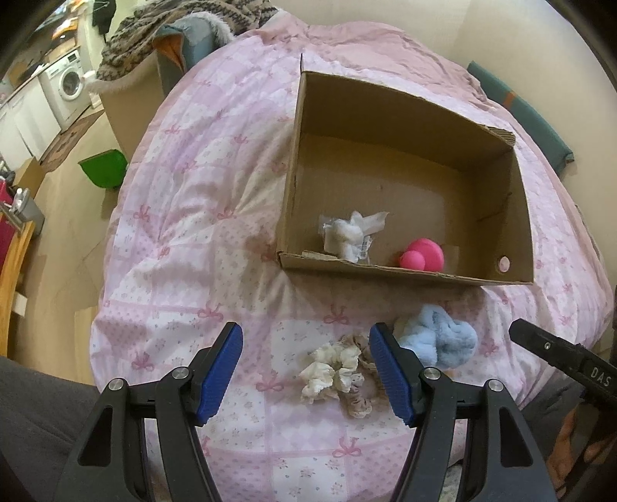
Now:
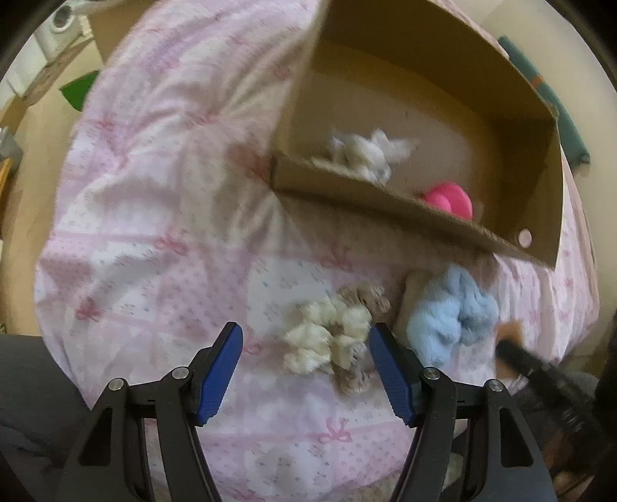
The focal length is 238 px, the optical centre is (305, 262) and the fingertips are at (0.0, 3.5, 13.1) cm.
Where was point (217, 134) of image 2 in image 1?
[236, 228]
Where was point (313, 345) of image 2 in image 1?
[319, 375]
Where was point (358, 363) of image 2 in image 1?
[359, 391]
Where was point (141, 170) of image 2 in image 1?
[181, 258]
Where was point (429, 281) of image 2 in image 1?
[408, 320]
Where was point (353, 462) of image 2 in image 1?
[364, 473]
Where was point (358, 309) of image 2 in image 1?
[351, 349]
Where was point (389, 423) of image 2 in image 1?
[394, 439]
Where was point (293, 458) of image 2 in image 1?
[312, 470]
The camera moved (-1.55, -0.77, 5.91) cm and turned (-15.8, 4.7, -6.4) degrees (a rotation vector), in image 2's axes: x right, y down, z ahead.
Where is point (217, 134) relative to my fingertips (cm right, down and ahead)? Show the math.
In image 1: (236, 228)
Lens distortion: too large to triangulate
Depth by eye: about 16.0 cm
Right of the camera: about -7.0 cm
Down from the camera: about -10.2 cm
Offset = (right, down, depth) - fingertips = (-7.0, -10.2, 16.0) - (0.0, 3.5, 13.1) = (-7.0, -13.7, 2.9) cm
Between the fingers? no
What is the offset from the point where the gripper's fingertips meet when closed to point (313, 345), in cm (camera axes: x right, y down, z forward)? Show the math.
In image 1: (319, 375)
Lens distortion: too large to triangulate
Depth by eye: about 12.6 cm
Right of the camera: about 0.4 cm
Down from the camera: about 4.6 cm
Offset = (right, down, depth) - fingertips = (0.4, 4.6, 12.6) - (0.0, 3.5, 13.1) = (0.4, 1.1, -0.5) cm
Between the fingers? yes
